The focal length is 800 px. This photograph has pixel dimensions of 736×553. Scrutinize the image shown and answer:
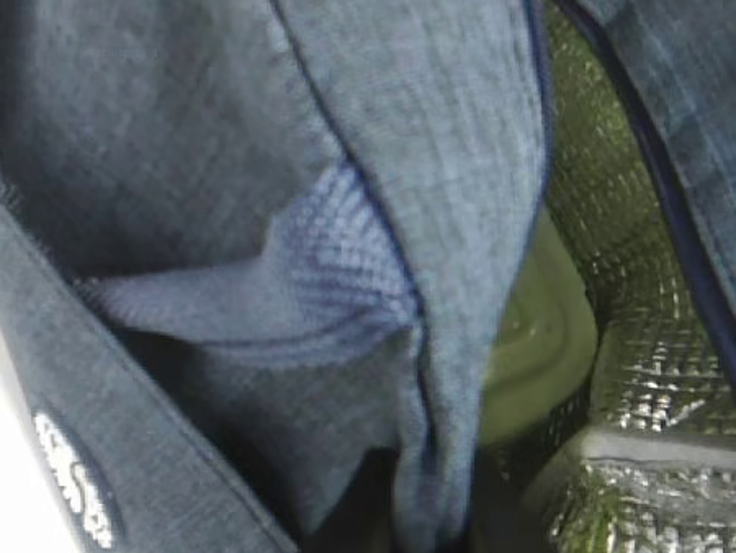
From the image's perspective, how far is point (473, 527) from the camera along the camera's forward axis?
90 mm

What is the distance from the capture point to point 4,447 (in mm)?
270

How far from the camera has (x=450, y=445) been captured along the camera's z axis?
8.6 cm

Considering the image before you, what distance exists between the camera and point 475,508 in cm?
9.4

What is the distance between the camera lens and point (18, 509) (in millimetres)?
265

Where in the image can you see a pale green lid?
[540,337]

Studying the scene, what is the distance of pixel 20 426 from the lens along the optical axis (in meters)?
0.274

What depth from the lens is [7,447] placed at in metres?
0.270
